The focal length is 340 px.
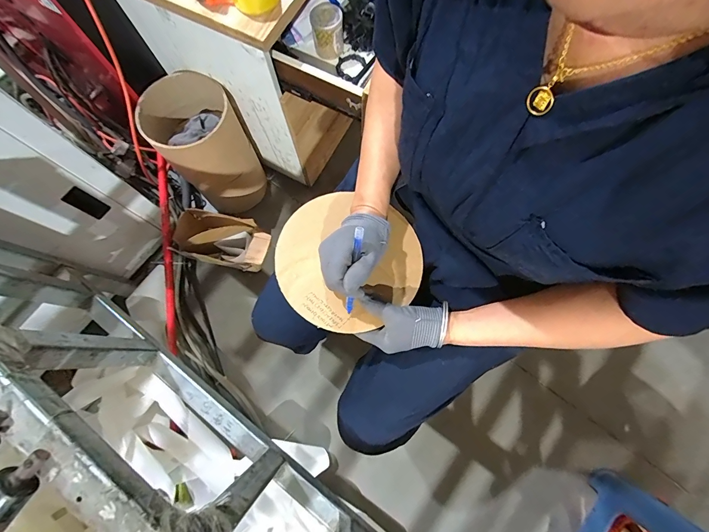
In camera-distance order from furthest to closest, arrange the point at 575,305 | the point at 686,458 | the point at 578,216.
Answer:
1. the point at 686,458
2. the point at 575,305
3. the point at 578,216

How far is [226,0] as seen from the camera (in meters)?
0.623

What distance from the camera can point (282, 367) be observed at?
98.1cm

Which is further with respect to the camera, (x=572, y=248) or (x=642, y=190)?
(x=572, y=248)

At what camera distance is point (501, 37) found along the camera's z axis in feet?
0.722

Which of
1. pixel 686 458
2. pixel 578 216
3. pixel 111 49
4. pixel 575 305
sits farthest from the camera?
pixel 686 458

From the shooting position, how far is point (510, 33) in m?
0.215

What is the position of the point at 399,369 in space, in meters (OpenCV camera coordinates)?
(0.063, 0.143, 0.469)

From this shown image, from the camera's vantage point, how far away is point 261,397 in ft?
3.112

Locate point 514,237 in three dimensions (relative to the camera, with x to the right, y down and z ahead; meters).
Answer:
(0.135, -0.024, 0.286)

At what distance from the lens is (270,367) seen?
0.979 metres

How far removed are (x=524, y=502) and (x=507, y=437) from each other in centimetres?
15.9

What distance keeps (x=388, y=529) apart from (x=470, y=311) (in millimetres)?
766

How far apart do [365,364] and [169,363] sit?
1.423ft

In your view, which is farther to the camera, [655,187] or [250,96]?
[250,96]

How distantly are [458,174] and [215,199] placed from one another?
2.904ft

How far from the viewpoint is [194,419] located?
0.873m

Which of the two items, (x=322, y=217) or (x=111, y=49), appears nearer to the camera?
(x=322, y=217)

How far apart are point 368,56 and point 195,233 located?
0.603m

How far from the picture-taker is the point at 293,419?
95.0cm

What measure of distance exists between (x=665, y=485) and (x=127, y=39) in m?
1.708

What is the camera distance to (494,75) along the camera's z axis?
23.4cm

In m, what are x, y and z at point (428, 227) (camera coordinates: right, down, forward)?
(0.098, -0.051, 0.452)
